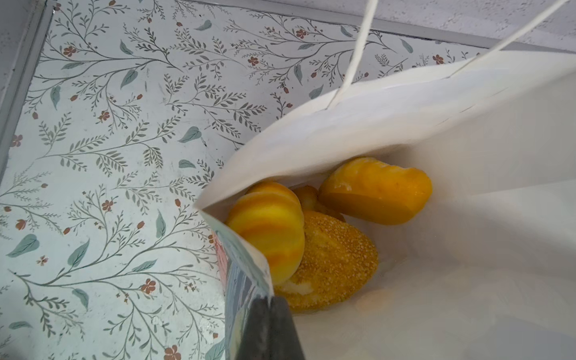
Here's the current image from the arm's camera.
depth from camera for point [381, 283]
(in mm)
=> 247 millimeters
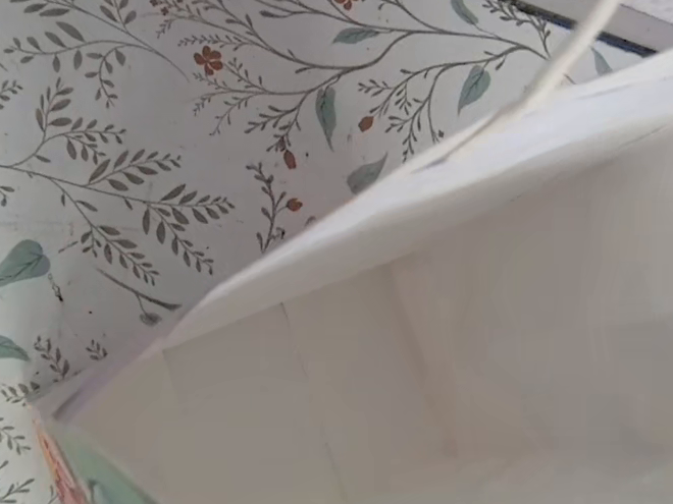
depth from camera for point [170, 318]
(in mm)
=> 343 millimeters
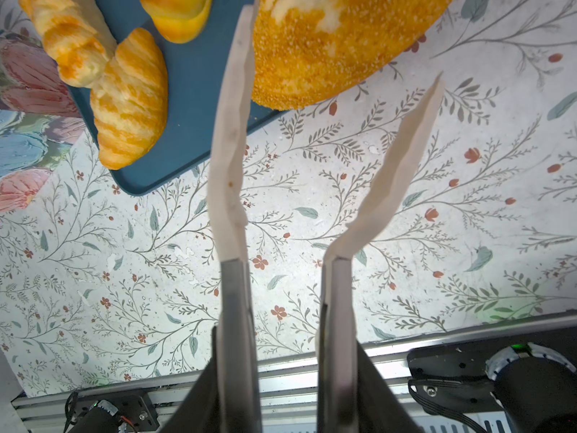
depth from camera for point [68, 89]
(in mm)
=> 303 millimeters
